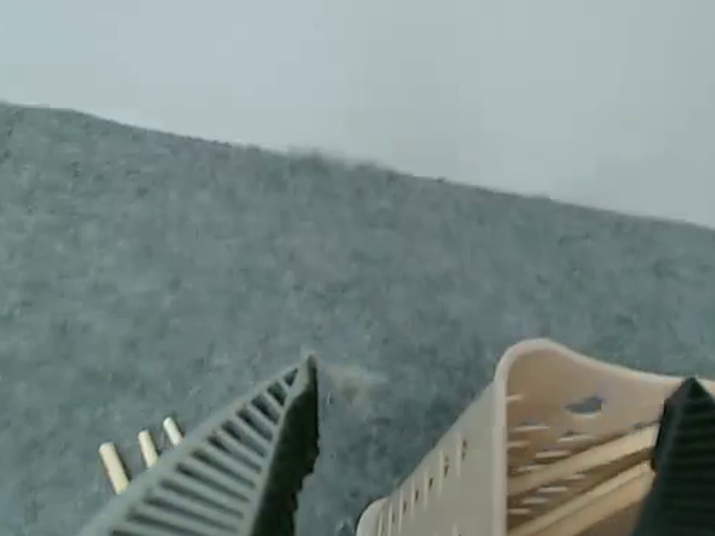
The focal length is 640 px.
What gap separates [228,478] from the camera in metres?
0.092

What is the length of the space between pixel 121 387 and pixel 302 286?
0.097 m

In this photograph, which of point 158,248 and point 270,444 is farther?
point 158,248

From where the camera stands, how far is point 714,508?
0.085 meters

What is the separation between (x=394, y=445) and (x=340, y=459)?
27 mm

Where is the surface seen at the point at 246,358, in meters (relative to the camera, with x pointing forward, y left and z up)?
(0.304, 0.052, -0.042)

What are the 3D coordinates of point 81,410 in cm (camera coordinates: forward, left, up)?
(27.6, 11.5, -5.9)

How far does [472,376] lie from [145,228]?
0.181m

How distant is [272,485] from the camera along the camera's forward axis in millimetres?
94

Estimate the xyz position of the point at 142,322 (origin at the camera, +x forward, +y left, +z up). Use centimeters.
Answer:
(30.2, 9.8, -2.5)

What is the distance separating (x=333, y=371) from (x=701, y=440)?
225 millimetres

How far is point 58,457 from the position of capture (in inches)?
10.43

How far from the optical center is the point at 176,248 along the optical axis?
324 mm

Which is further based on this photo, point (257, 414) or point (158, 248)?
point (158, 248)

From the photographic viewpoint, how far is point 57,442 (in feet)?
0.877

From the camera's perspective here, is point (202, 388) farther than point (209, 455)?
Yes

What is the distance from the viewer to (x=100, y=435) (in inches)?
10.73

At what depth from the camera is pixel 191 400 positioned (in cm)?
28.8

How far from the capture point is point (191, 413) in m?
0.285

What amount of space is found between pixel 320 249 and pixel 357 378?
7.3 centimetres

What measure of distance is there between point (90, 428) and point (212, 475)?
0.206 meters
